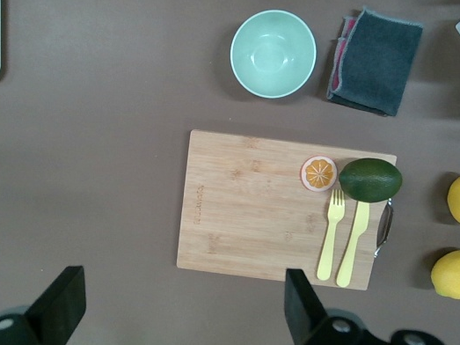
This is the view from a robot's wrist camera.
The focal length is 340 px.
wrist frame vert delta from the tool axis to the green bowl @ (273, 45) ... Up by 7.1 in
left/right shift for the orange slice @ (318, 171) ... Right by 7.3 in
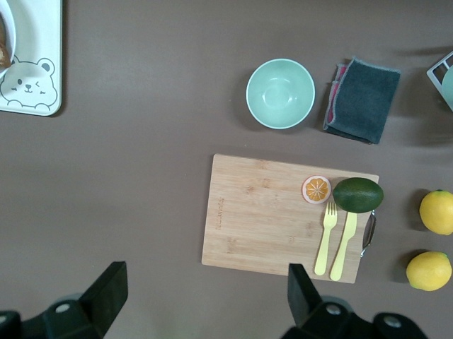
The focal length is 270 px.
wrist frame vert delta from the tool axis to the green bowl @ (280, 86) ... Up by 6.9 in
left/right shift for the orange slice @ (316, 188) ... Right by 7.4 in
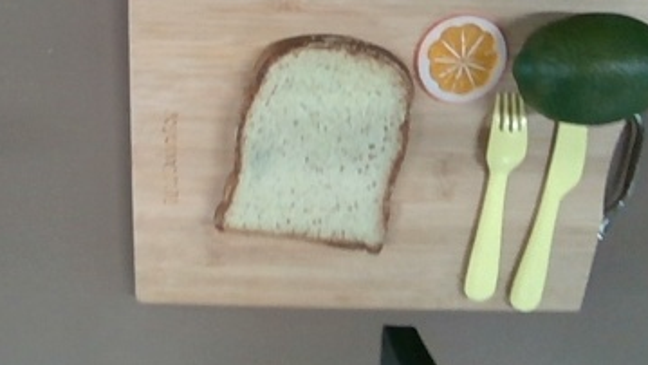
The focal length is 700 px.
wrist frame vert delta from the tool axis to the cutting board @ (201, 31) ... Up by 2.5 in
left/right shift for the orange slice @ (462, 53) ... Right by 6.4 in
